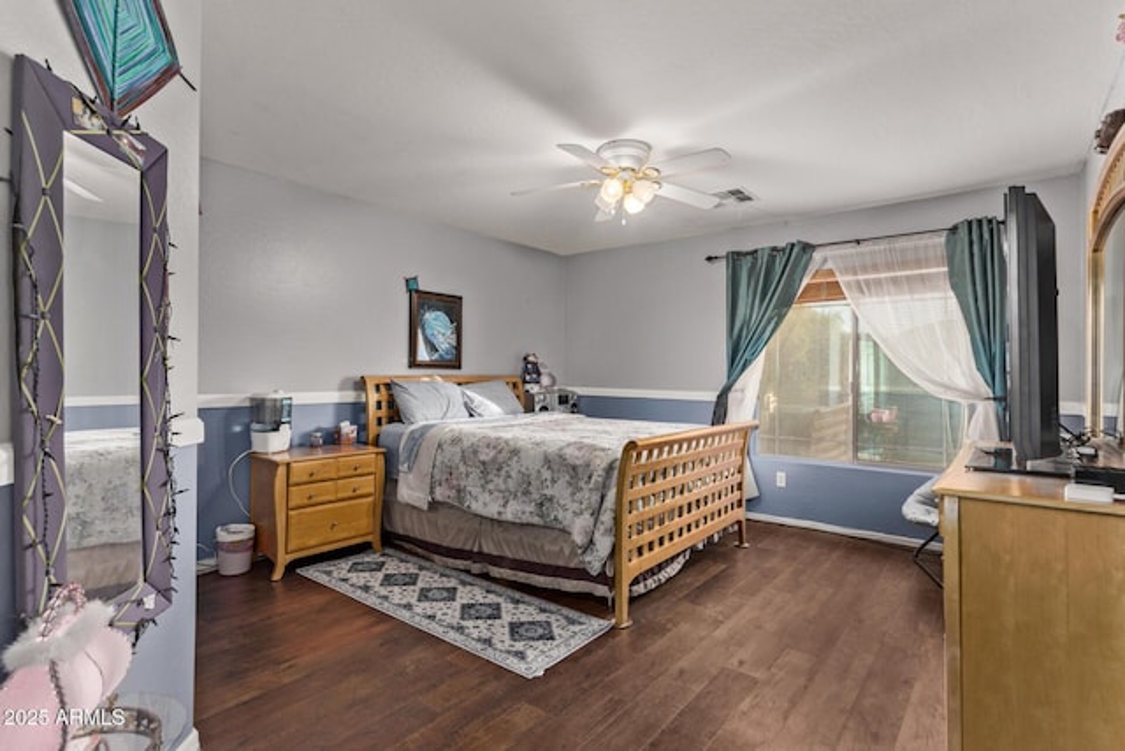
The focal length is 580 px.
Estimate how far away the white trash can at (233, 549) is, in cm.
326.0
